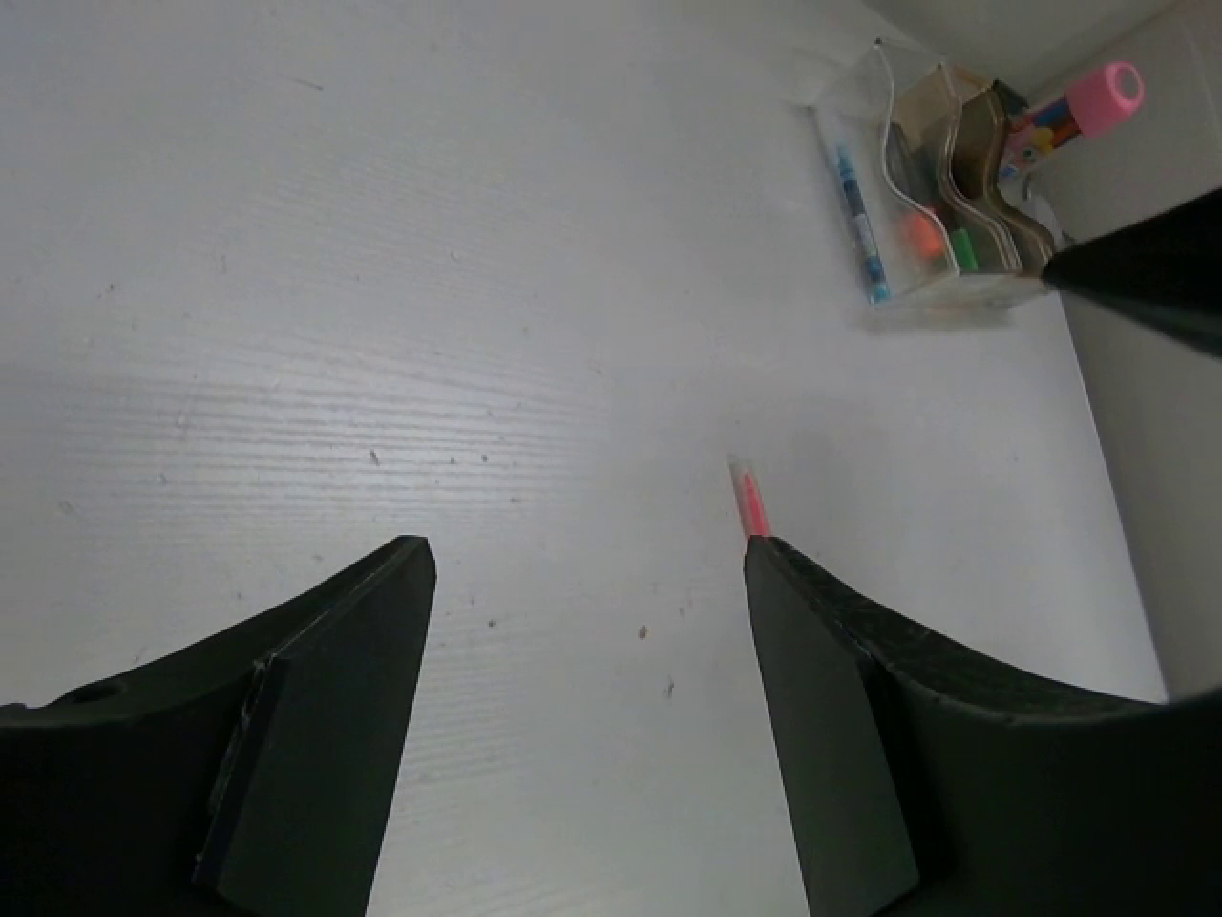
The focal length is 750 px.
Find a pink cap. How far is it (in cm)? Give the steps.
Pixel: (1110, 94)
Opposite edges: (1094, 71), (1120, 124)
Size in pixels = sqrt((1120 - 1094)**2 + (124 - 71)**2) = 59 px
Real size ~ 4.3 cm
Distance = focal length * real size / size in pixels = 750 * 4.3 / 59 = 54.7 cm
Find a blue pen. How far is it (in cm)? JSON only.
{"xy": [871, 266], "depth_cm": 49.2}
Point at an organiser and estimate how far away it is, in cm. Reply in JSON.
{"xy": [909, 125], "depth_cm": 51.6}
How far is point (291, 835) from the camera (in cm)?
8.4
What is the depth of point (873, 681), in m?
0.077
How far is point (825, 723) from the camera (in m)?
0.094
